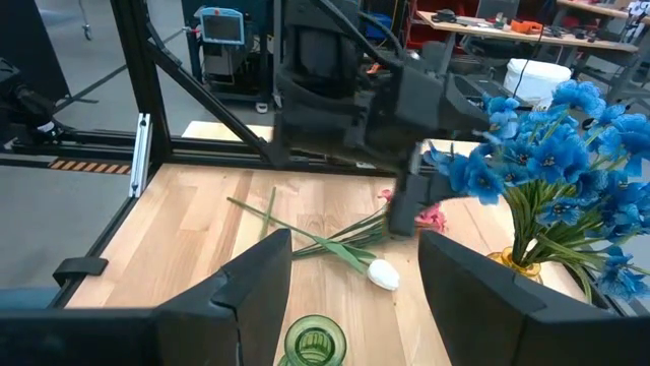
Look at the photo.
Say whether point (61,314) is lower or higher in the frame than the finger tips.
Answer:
In the frame, point (61,314) appears lower than the finger tips.
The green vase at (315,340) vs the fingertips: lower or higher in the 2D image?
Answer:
In the 2D image, the green vase at (315,340) appears lower than the fingertips.
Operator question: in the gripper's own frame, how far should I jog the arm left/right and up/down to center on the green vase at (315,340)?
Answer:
Aligning the claw with the green vase at (315,340) in the gripper frame takes 2.0 centimeters left and 16.0 centimeters down.
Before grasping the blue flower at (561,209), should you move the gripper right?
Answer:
Yep.
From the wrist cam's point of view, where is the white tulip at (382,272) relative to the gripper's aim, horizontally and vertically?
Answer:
Roughly 6.7 centimeters right and 22.3 centimeters down.
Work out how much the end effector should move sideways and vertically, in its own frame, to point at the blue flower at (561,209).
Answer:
The gripper should go 18.7 centimeters right and 6.1 centimeters down.
